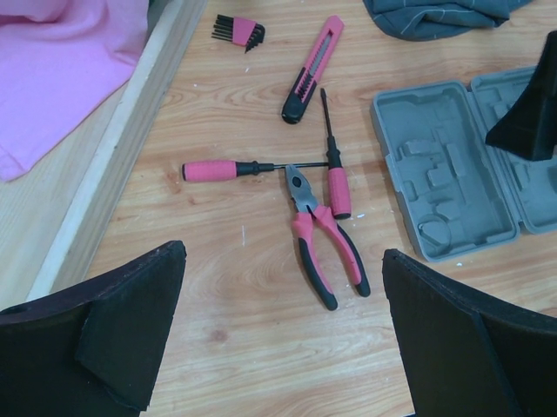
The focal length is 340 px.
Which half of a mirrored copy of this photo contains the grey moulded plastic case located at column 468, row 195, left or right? Left
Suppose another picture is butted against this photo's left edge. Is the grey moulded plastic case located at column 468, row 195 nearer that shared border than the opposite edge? No
